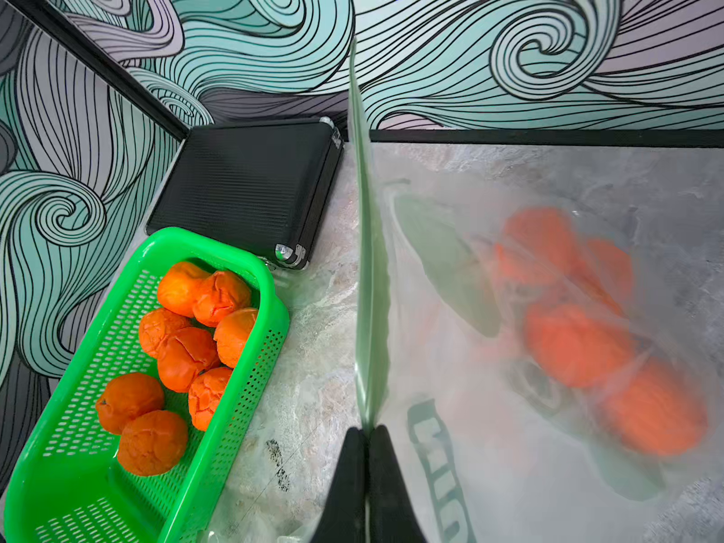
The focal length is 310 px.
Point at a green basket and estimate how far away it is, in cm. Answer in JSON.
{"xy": [277, 305], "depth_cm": 35.0}
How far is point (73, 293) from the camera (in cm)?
55.8
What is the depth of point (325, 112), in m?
0.481
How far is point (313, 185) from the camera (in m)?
0.415
